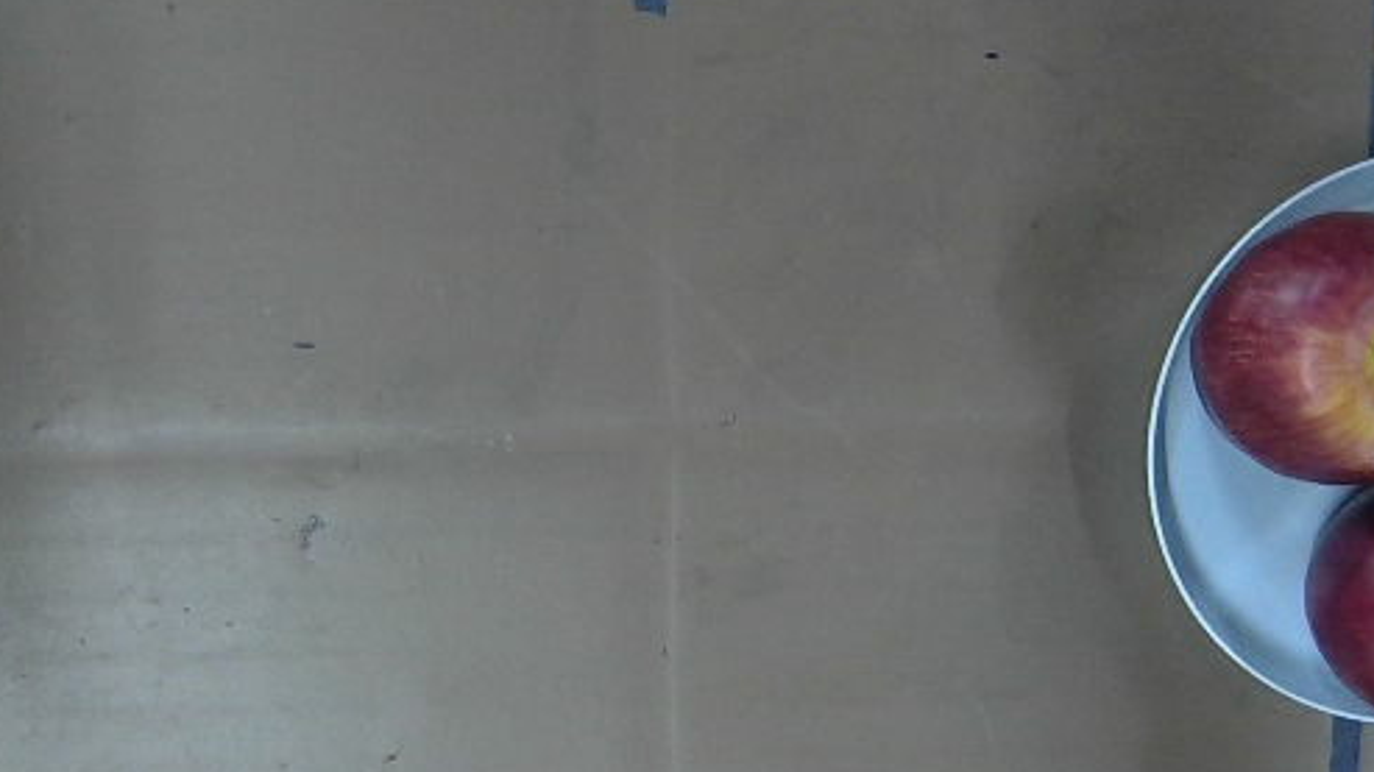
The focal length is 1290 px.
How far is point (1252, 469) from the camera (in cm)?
42.2
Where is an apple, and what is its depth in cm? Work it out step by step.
Position in the image: (1344, 341)
Opposite edges: (1344, 213), (1344, 483)
Apparent span = 483 - 213 = 270 px
Physical span ≈ 7.7 cm
Distance = focal length × physical span / apparent span = 1290 × 7.7 / 270 = 36.8 cm
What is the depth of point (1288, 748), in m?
0.446
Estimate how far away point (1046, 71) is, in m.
0.411
